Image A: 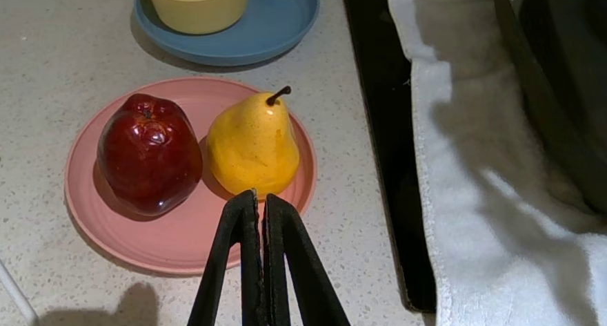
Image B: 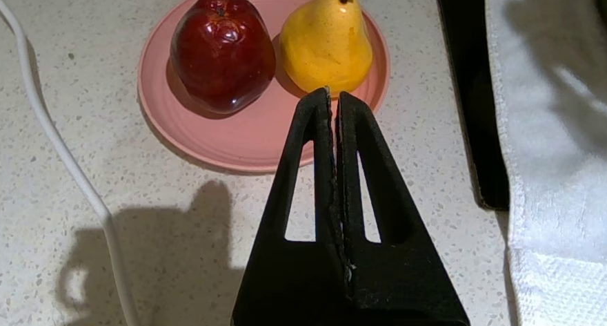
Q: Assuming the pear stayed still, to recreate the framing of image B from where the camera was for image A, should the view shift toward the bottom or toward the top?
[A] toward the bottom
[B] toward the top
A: [A] toward the bottom
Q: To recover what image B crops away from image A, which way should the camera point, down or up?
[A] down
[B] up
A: [B] up
